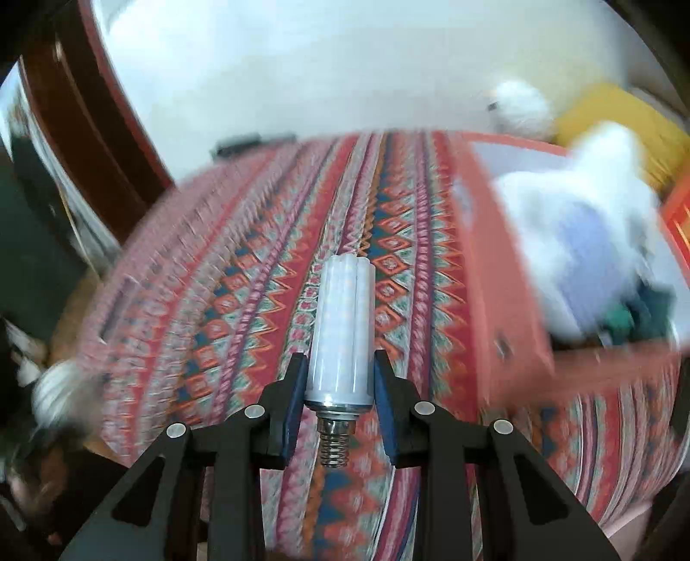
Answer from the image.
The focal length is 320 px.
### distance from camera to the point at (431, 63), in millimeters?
579 mm.

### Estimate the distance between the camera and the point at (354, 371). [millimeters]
98 mm.

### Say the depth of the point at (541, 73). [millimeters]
502 mm.

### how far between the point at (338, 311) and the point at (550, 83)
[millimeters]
830 mm.

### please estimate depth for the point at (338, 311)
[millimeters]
111 mm.

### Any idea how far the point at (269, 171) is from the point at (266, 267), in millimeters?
282 mm.

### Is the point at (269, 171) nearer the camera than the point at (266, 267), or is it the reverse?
The point at (266, 267).

